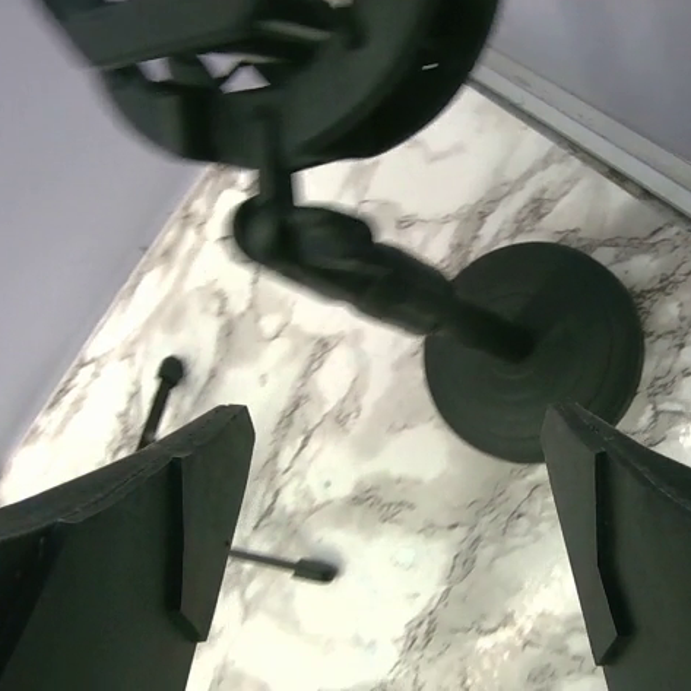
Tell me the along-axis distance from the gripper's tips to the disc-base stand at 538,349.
9.1 centimeters
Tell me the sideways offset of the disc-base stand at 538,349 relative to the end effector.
6.3 centimeters right
